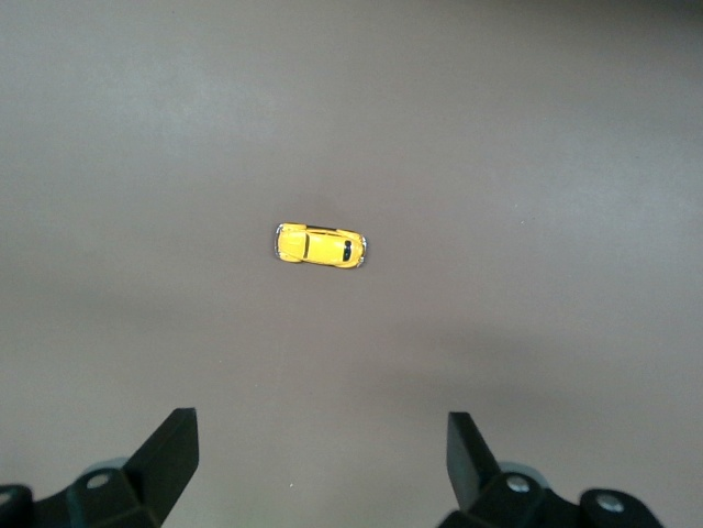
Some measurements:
Estimate the car's real width, not how big it looks in the image. I need it in centimeters. 4.5
Give me the range from the camera to the car. I need it in centimeters. 51.2
Compute the real length of the car. I need it in centimeters. 11.3
